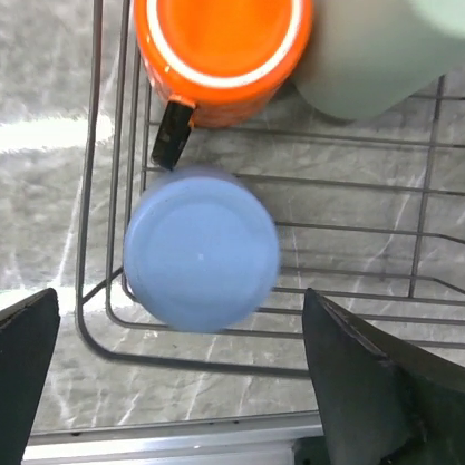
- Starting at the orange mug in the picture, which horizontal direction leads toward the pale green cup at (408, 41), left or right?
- right
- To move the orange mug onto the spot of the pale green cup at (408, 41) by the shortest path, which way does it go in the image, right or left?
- right
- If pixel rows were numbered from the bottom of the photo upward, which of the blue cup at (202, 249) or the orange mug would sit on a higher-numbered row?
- the orange mug
